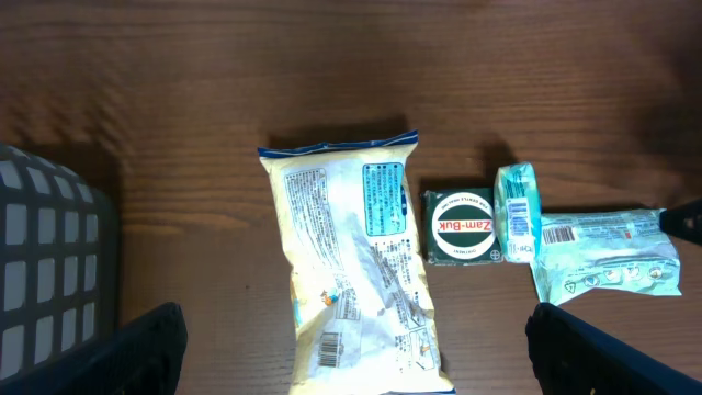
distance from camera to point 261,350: 31.2 centimeters
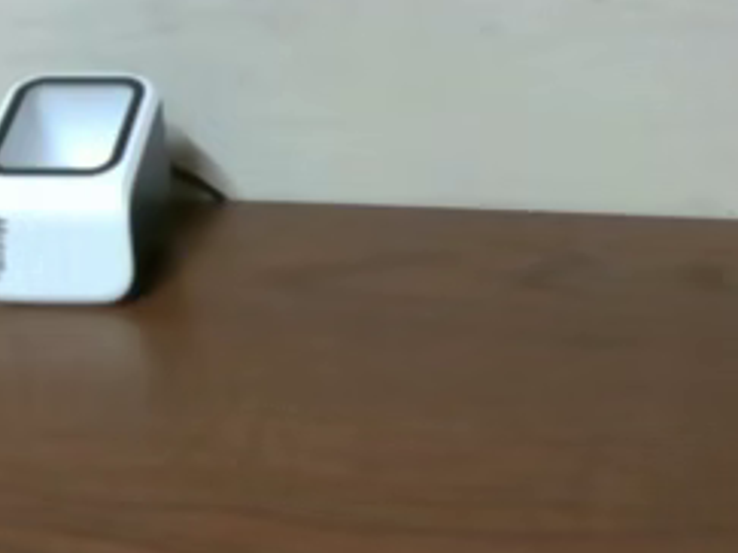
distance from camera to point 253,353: 46.5 centimeters
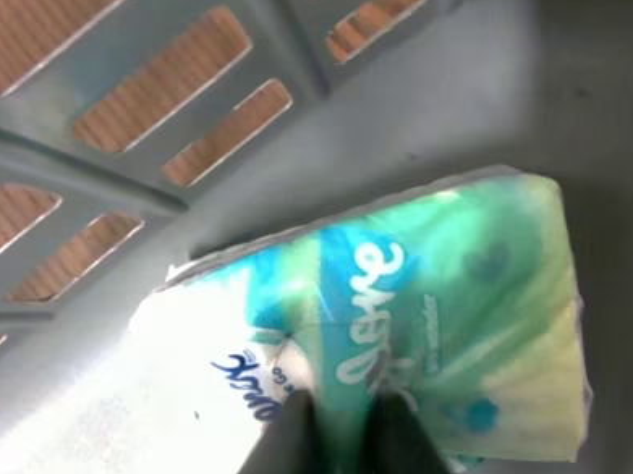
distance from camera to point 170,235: 11.0 centimeters
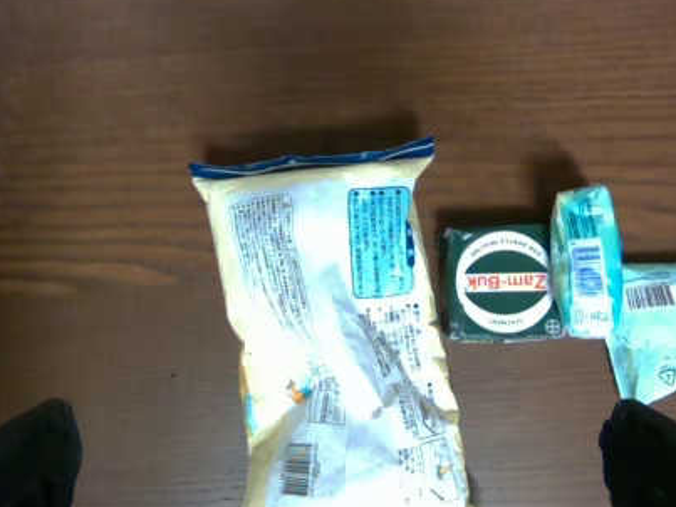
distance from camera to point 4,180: 32.9 centimeters
